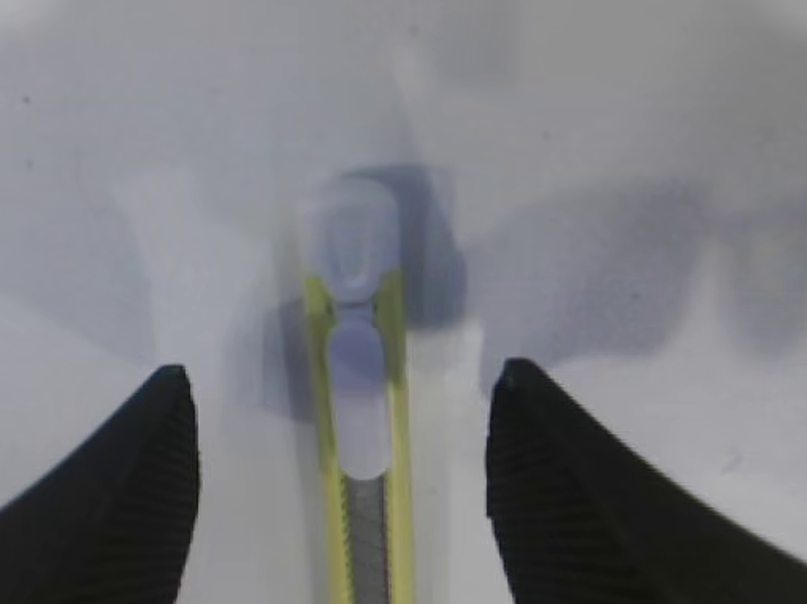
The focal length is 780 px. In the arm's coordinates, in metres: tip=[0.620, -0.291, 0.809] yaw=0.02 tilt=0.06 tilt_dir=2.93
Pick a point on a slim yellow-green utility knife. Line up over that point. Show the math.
Slim yellow-green utility knife: at (360, 508)
Going straight down, the gripper lands at: (336, 385)
Gap right in the image ≈ 0.004 m
Gap up in the image ≈ -0.025 m
Image right, in the arm's axes = (cos(yaw), sin(yaw)) = (cos(0.02), sin(0.02)) = (1.000, 0.020)
Image up, in the arm's axes = (-sin(yaw), cos(yaw)) = (-0.020, 1.000)
Move = gap right × image right + gap up × image up = 0.004 × (1.000, 0.020) + (-0.025) × (-0.020, 1.000) = (0.005, -0.025) m
New position = tip + move = (0.620, -0.291) + (0.005, -0.025) = (0.625, -0.316) m
Length of the move = √(0.005² + (-0.025)²) = 0.025 m
Lined up before moving (within 0.02 m)? 0.025 ≥ 0.02, so no
